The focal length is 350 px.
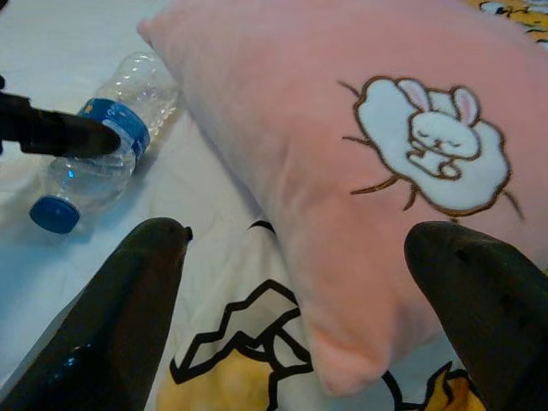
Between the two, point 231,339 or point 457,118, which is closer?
point 457,118

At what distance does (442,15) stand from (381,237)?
0.562 ft

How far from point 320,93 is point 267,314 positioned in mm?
145

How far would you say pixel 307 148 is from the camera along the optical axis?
177 mm

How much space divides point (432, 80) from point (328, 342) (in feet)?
0.489

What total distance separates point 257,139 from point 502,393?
168 mm

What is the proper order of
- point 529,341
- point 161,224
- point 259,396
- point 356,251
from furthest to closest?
1. point 259,396
2. point 356,251
3. point 161,224
4. point 529,341

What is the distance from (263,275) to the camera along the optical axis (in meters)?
0.252

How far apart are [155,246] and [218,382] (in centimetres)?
17.7

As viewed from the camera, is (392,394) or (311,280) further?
(392,394)

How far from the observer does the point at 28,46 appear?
0.471 meters

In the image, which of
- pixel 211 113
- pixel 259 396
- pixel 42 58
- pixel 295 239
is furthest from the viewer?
pixel 42 58

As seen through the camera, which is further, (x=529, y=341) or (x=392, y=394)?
(x=392, y=394)

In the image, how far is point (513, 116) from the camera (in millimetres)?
186

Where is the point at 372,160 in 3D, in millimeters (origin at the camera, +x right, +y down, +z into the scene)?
(45, -20, 165)

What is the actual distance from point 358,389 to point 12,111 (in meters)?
0.236

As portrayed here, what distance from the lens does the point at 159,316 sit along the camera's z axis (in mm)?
77

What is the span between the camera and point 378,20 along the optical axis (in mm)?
220

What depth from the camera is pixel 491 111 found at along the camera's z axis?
186 mm

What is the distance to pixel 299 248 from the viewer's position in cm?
17.8

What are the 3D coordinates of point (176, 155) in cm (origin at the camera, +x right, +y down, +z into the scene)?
(-9.8, -4.8, 34.5)

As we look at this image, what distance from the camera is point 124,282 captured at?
2.60 inches

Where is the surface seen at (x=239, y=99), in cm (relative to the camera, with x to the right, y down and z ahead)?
(-2.4, -6.8, 22.7)
